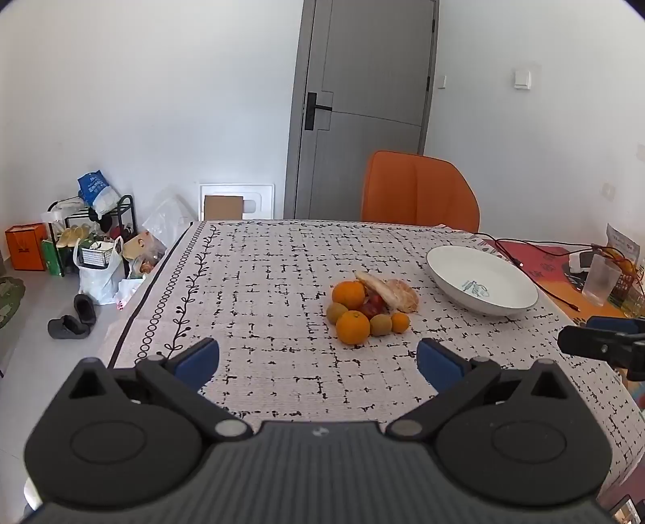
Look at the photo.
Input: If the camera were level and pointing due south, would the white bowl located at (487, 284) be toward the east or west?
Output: West.
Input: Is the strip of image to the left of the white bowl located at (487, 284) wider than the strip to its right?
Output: Yes.
